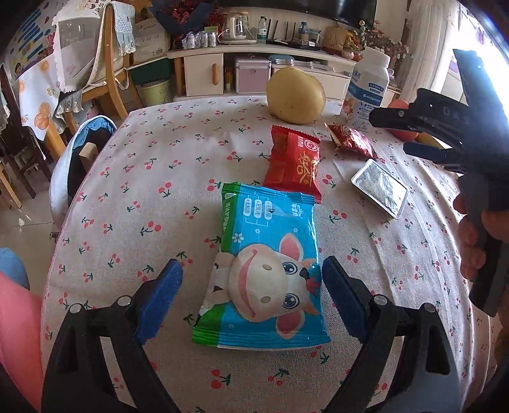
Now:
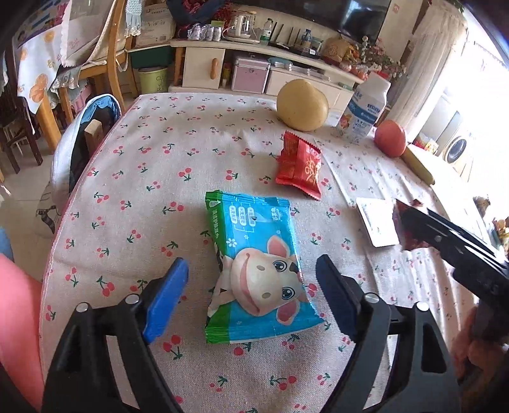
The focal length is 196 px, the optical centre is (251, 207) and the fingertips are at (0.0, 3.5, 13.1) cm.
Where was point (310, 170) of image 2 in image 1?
[304, 169]
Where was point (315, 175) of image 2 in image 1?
[311, 173]
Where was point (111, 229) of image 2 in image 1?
[95, 253]
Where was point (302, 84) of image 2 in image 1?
[291, 73]
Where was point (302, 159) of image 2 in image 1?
[293, 156]
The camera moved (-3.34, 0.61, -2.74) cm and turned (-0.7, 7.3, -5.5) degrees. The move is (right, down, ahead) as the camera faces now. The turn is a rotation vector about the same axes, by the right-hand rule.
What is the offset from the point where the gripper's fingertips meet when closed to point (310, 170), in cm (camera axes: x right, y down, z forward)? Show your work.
Match in image 1: (304, 169)
Lens distortion: small
Corrected for the turn = (304, 169) rotated by (0.7, -7.3, 5.5) degrees = (281, 172)
Parallax in x = 281 - 310 = -29 px
Pixels from centre = 281 - 251 = 30 px
Depth = (focal length * move right - pixels from centre * move ahead) / parallax = (196 * (-3.34) - 30 * (-2.74)) / (-29) = (-654.64 - (-82.2)) / (-29) = -572.44 / (-29) = 19.7 cm
Right of the camera ≈ 6.3 cm
Down from the camera ≈ -3.9 cm
Offset = (right, down, depth) - fingertips = (6.3, -3.9, 19.7) - (0.0, 3.5, 13.1) = (6.3, -7.4, 6.6) cm
Between the fingers? no
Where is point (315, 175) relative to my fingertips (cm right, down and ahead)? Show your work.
Match in image 1: (311, 173)
Lens distortion: small
Corrected for the turn = (311, 173) rotated by (0.7, -7.3, 5.5) degrees = (288, 176)
Parallax in x = 288 - 315 = -27 px
Pixels from centre = 288 - 251 = 37 px
Depth = (focal length * move right - pixels from centre * move ahead) / parallax = (196 * (-3.34) - 37 * (-2.74)) / (-27) = (-654.64 - (-101.38)) / (-27) = -553.26 / (-27) = 20.5 cm
Right of the camera ≈ 7.1 cm
Down from the camera ≈ -3.6 cm
Offset = (right, down, depth) - fingertips = (7.1, -3.6, 20.5) - (0.0, 3.5, 13.1) = (7.1, -7.1, 7.4) cm
Between the fingers? no
